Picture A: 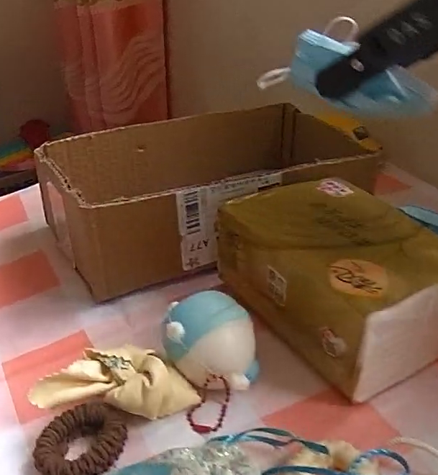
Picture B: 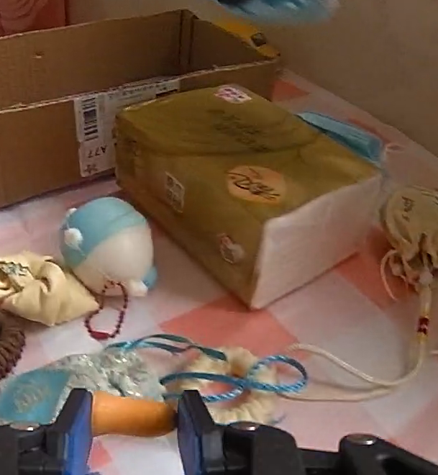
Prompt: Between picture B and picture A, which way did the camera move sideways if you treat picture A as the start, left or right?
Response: right

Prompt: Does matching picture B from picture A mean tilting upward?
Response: no

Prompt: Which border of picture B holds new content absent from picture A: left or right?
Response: right

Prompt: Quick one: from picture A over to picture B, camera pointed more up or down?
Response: down

